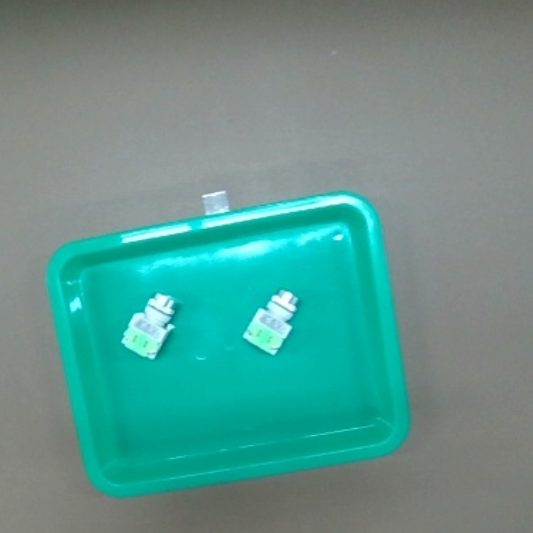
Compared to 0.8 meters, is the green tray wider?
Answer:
no
